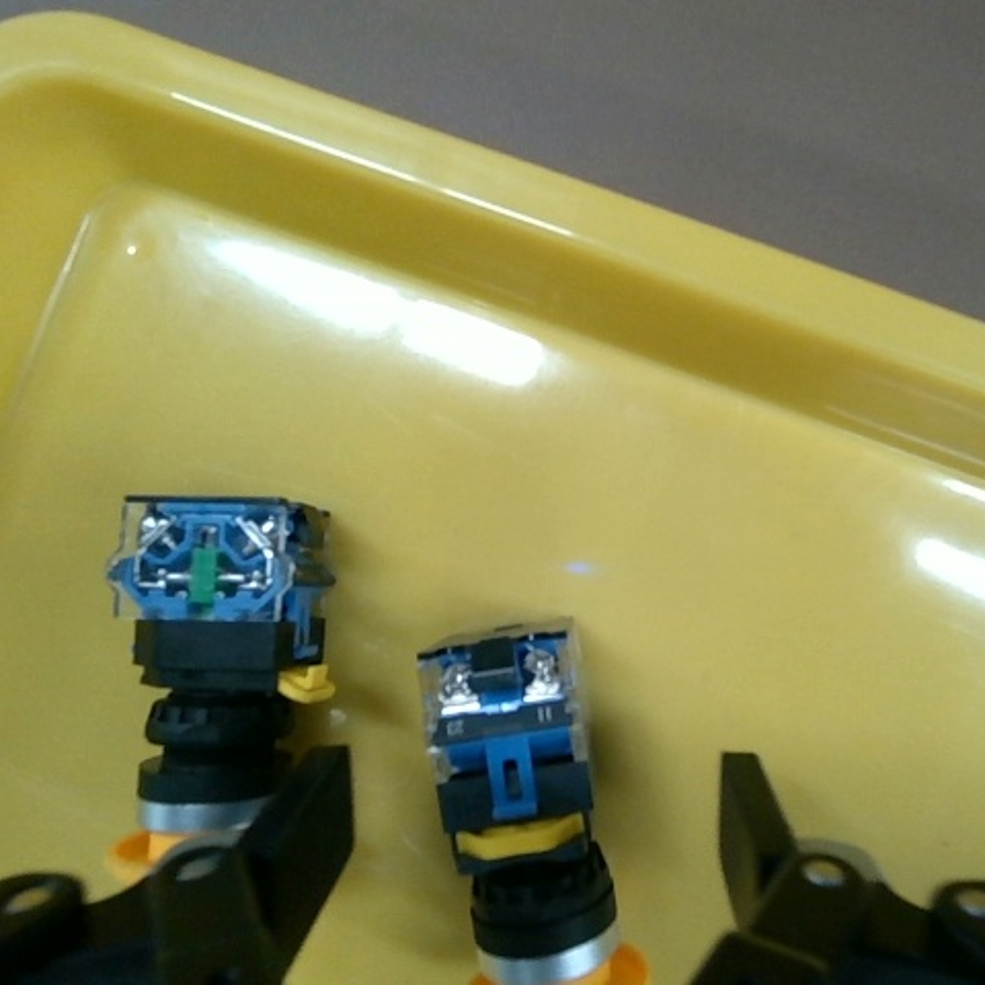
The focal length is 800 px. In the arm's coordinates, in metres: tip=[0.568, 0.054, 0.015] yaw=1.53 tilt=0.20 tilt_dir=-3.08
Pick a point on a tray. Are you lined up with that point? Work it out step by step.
Tray: pixel (864, 538)
Where the gripper would land: (541, 784)
Offset right in the image ≈ 0.074 m
Offset up in the image ≈ 0.050 m
Image right, in the arm's axes = (cos(yaw), sin(yaw)) = (cos(1.53), sin(1.53)) = (0.041, 0.999)
Image up, in the arm's axes = (-sin(yaw), cos(yaw)) = (-0.999, 0.041)
Move = offset right × image right + offset up × image up = 0.074 × (0.041, 0.999) + 0.050 × (-0.999, 0.041) = (-0.047, 0.076) m
Goal = tip + move = (0.568, 0.054) + (-0.047, 0.076) = (0.521, 0.130) m
Distance to move = √((-0.047)² + 0.076²) = 0.089 m
Lined up (within 0.02 m)? 0.089 ≥ 0.02, so no
